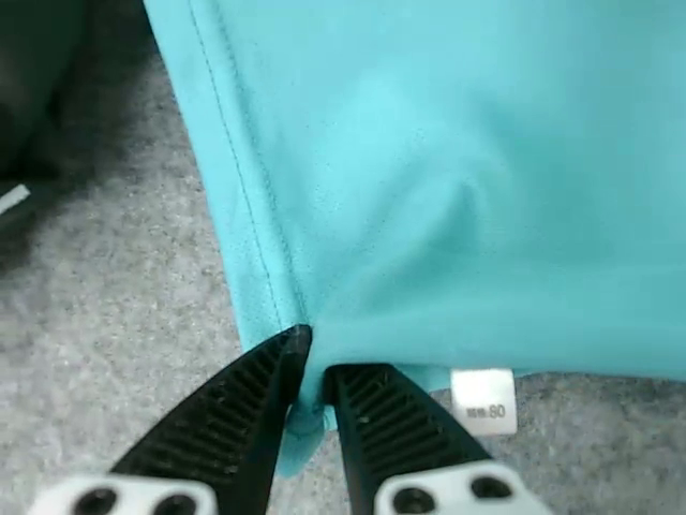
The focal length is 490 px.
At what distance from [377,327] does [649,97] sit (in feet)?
0.31

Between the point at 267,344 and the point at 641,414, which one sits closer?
the point at 267,344

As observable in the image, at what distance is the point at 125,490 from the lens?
7.2cm

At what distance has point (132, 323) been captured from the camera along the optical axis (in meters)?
0.15

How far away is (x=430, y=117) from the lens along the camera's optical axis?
0.14m

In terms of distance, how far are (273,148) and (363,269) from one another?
0.142 feet

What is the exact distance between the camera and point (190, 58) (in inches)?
5.48

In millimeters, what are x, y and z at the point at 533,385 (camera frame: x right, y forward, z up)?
(59, 144, -39)

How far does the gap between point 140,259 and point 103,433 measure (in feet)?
0.19

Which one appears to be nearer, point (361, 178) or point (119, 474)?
point (119, 474)

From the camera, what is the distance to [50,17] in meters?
0.11

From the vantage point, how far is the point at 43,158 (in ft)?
0.42

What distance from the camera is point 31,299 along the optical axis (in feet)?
0.51

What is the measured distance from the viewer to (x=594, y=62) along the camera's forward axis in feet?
0.43

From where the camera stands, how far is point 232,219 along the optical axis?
0.462ft

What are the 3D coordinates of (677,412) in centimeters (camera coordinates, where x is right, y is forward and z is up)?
(10.1, 14.3, -4.7)

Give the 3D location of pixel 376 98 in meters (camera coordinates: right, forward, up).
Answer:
(0.013, 0.137, 0.044)

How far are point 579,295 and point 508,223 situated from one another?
0.091 ft

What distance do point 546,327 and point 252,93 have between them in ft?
0.35

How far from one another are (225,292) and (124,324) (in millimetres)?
34

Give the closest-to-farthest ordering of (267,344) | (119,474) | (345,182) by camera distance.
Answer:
1. (119,474)
2. (267,344)
3. (345,182)

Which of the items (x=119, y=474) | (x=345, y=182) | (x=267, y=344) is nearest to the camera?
(x=119, y=474)

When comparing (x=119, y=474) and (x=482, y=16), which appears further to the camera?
(x=482, y=16)
